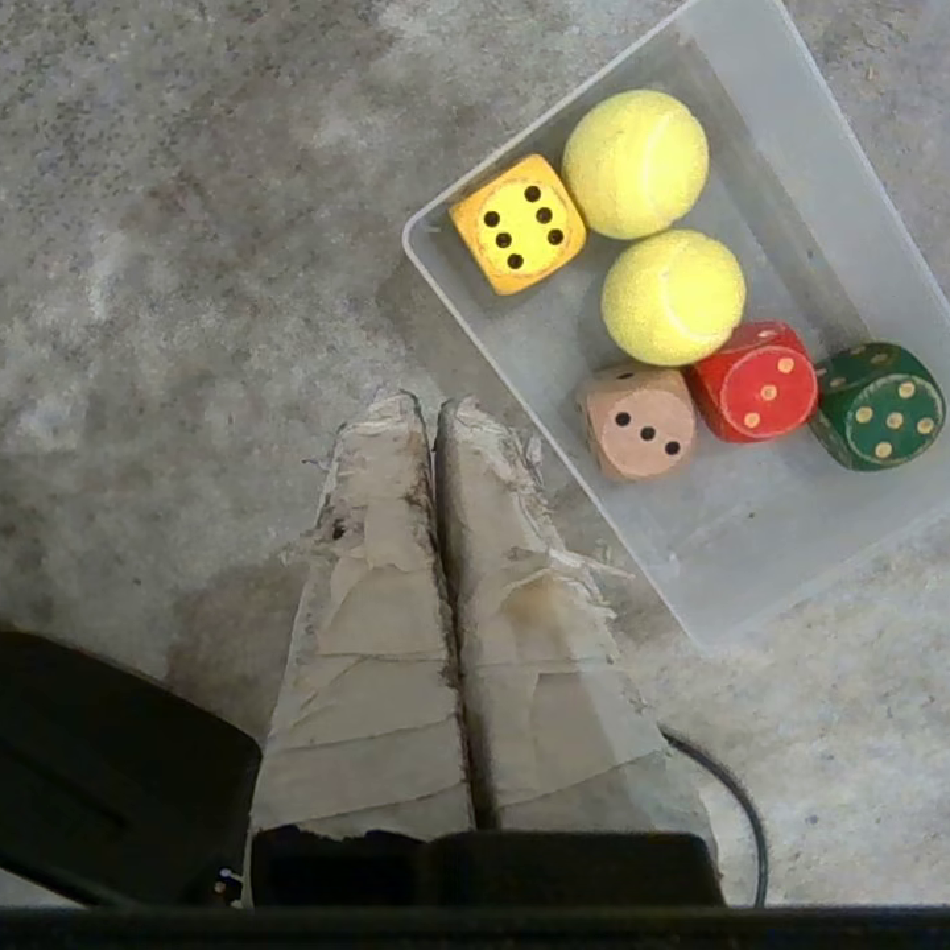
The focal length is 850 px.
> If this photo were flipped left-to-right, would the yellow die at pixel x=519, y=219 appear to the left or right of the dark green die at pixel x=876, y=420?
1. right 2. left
1. right
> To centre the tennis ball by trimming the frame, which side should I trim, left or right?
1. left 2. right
1. left
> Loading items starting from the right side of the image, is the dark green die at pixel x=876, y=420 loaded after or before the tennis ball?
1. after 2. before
2. before
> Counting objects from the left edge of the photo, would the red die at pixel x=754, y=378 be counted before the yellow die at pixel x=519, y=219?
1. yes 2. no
2. no
